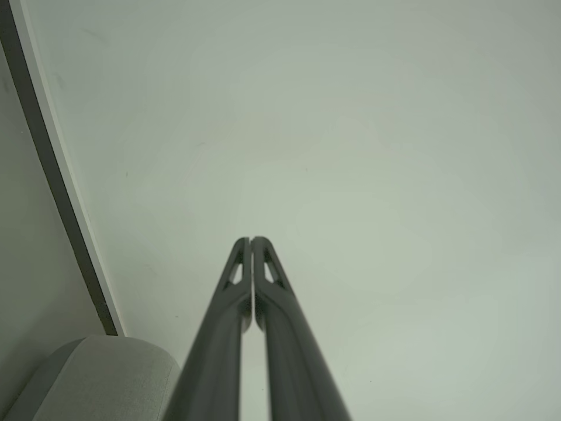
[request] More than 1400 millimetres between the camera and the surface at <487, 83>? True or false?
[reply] False
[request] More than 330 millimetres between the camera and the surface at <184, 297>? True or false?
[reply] True
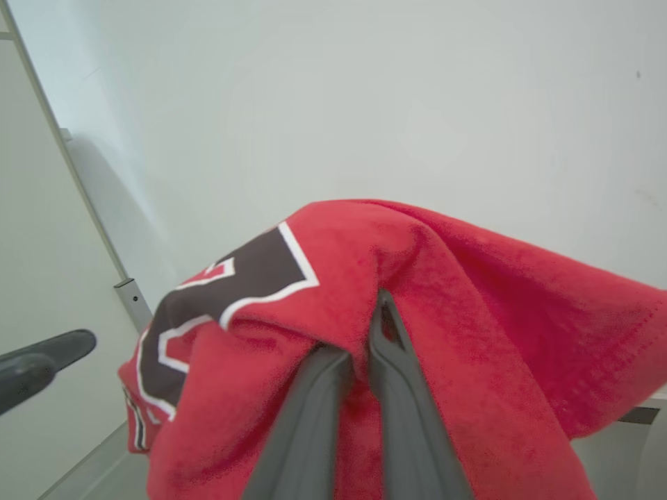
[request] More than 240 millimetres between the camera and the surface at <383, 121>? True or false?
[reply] True
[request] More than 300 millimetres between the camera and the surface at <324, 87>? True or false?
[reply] True
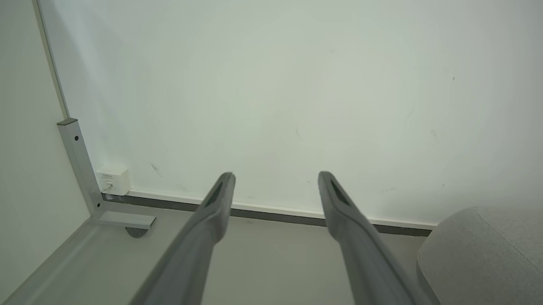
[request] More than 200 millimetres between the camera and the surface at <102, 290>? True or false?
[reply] True
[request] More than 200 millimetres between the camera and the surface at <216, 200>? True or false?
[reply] False
